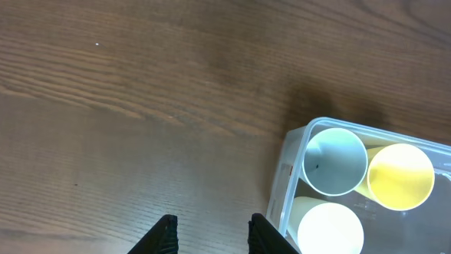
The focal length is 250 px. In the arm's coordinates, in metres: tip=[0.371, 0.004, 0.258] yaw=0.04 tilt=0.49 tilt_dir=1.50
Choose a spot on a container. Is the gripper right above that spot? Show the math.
Container: at (407, 235)
Where the gripper would land: (195, 167)
Error right in the image ~ 0.327 m
Error up in the image ~ -0.103 m
Image right, in the arm's axes = (cos(yaw), sin(yaw)) = (cos(0.04), sin(0.04)) = (0.999, 0.040)
Image up, in the arm's axes = (-sin(yaw), cos(yaw)) = (-0.040, 0.999)
Move = error right * image right + error up * image up = 0.327 * (0.999, 0.040) + (-0.103) * (-0.040, 0.999) = (0.331, -0.090) m
Goal = tip + move = (0.371, 0.004) + (0.331, -0.090) = (0.702, -0.086) m
Length of the move = sqrt(0.331**2 + (-0.090)**2) = 0.343 m
Lined up (within 0.02 m)? 0.343 >= 0.02, so no
